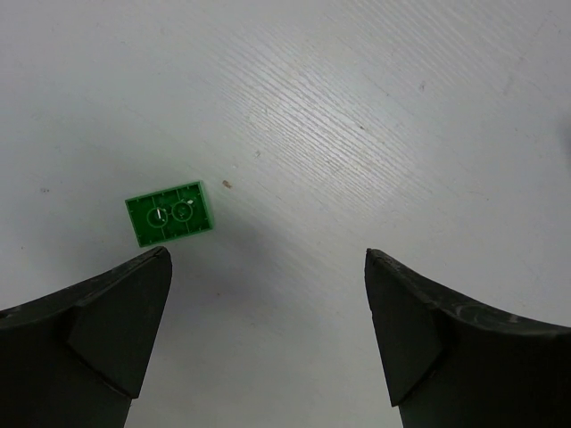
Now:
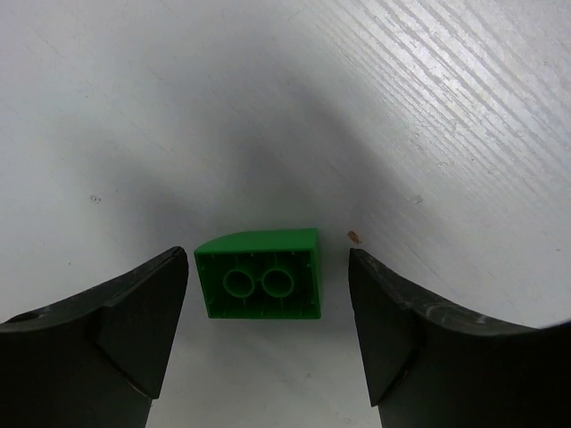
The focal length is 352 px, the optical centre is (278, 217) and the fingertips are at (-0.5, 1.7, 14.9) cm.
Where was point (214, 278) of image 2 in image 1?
[140, 217]
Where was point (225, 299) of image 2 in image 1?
[149, 230]
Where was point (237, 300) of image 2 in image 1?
[157, 230]
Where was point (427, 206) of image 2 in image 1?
[264, 156]
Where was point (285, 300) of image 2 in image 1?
[188, 222]
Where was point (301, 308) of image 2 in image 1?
[199, 225]
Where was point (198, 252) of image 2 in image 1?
[127, 200]
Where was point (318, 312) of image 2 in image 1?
[210, 224]
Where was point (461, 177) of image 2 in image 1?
[277, 137]
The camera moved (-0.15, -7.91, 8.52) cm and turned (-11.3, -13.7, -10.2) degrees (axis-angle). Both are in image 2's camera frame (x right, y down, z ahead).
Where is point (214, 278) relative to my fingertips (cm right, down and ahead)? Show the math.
Match in image 1: (140, 217)
Lens distortion: small
With the camera's turn undone = (140, 217) rotated by (11.3, 13.7, 10.2) degrees = (236, 132)
Disparity in y = 132 - 278 = -146 px
Pixels from centre = 132 - 217 = -85 px
Depth = (focal length * move down - pixels from centre * move ahead) / disparity = (352 * (-7.91) - (-85) * 8.52) / (-146) = (-2784.32 - (-724.2)) / (-146) = -2060.12 / (-146) = 14.1 cm
Right of the camera = (x - centre x) * depth / focal length = (214 - 278) * 14.1 / 352 = -2.6 cm
Down from the camera = (y - centre y) * depth / focal length = (278 - 217) * 14.1 / 352 = 2.4 cm
From the fingertips = (right, down, depth) - fingertips = (-2.6, 2.4, 14.1) - (-0.5, 1.7, 14.9) = (-2.1, 0.7, -0.8) cm
Between the fingers? maybe
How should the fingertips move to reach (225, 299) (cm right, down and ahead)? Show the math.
Match in image 1: (149, 230)
Lens distortion: small
With the camera's turn undone = (149, 230) rotated by (11.3, 13.7, 10.2) degrees = (243, 146)
Disparity in y = 146 - 299 = -153 px
Pixels from centre = 146 - 217 = -71 px
Depth = (focal length * move down - pixels from centre * move ahead) / disparity = (352 * (-7.91) - (-71) * 8.52) / (-153) = (-2784.32 - (-604.92)) / (-153) = -2179.4 / (-153) = 14.2 cm
Right of the camera = (x - centre x) * depth / focal length = (225 - 278) * 14.2 / 352 = -2.1 cm
Down from the camera = (y - centre y) * depth / focal length = (299 - 217) * 14.2 / 352 = 3.3 cm
From the fingertips = (right, down, depth) - fingertips = (-2.1, 3.3, 14.2) - (-0.5, 1.7, 14.9) = (-1.6, 1.6, -0.7) cm
Between the fingers? yes
